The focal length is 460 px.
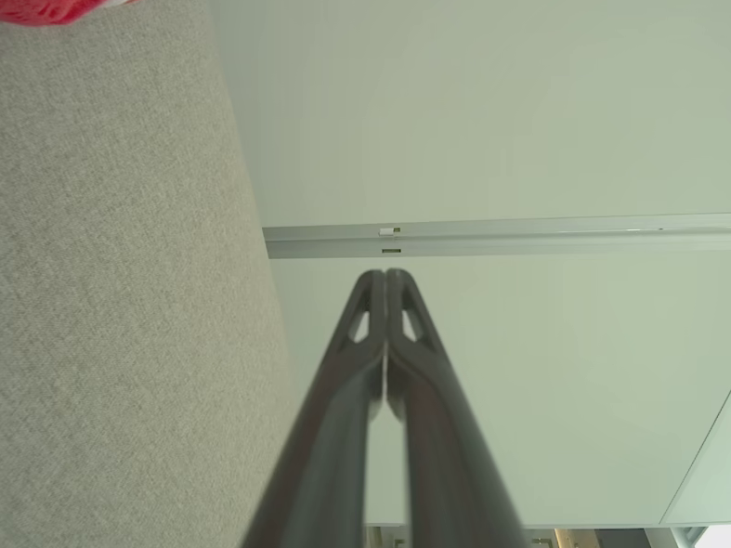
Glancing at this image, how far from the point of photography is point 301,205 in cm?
77.8

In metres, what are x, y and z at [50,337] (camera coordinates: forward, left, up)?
(0.185, 0.129, -0.026)

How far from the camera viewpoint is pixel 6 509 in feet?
0.54

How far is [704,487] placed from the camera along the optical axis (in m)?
1.11

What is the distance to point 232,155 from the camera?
0.38 m

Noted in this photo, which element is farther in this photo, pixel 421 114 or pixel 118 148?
pixel 421 114

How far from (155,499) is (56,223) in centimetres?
16.3

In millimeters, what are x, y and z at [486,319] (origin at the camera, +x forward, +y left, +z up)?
(889, -238, -87)

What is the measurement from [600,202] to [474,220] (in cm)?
20.3

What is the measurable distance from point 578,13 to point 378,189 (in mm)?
373

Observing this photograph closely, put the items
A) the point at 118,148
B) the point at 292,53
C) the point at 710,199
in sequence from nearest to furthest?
the point at 118,148, the point at 292,53, the point at 710,199

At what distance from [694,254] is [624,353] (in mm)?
244

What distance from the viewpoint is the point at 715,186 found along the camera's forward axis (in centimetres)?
69.3

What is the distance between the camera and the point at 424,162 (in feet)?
2.34

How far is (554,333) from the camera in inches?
35.31

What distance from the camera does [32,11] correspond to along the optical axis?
14.2cm

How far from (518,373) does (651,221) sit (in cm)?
40.6

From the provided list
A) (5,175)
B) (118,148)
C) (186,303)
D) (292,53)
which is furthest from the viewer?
(292,53)

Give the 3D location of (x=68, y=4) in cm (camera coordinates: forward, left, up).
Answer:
(14.6, 10.0, 9.1)

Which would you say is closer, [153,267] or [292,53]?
[153,267]

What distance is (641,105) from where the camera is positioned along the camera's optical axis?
0.63 meters

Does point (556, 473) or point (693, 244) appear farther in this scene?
point (556, 473)

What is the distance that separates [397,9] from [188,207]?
0.46m
